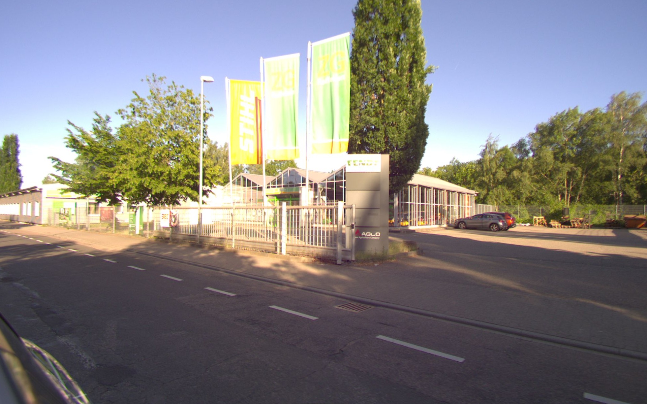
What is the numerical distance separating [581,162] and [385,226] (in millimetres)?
57144

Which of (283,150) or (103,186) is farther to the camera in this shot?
(103,186)

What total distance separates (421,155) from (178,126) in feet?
37.7

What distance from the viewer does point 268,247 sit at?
13151mm

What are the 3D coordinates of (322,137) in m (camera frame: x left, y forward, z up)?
(-0.12, 10.83, 1.97)

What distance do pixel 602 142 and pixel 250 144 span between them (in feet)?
162

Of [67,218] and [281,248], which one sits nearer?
[281,248]

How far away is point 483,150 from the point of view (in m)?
53.7

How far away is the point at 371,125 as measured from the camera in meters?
11.4

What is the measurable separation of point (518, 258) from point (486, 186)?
151ft

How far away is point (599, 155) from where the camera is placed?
44.6 m

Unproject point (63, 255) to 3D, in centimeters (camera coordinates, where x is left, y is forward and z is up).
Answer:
(738, 972, -153)

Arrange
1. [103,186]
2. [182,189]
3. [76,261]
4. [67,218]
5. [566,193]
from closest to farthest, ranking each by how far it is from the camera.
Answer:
[76,261] → [182,189] → [103,186] → [67,218] → [566,193]

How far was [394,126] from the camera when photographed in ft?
38.8

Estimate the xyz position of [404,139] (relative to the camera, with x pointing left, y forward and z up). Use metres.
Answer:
(-2.90, 11.41, 2.04)

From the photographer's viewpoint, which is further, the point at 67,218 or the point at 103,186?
the point at 67,218

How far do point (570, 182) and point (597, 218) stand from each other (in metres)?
11.4

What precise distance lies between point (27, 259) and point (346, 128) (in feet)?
30.6

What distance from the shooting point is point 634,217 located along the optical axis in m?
36.3

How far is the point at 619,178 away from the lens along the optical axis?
1858 inches

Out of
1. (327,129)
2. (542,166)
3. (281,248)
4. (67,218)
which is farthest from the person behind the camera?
(542,166)

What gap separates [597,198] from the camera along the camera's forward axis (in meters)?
48.1

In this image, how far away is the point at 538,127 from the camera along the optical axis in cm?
5018
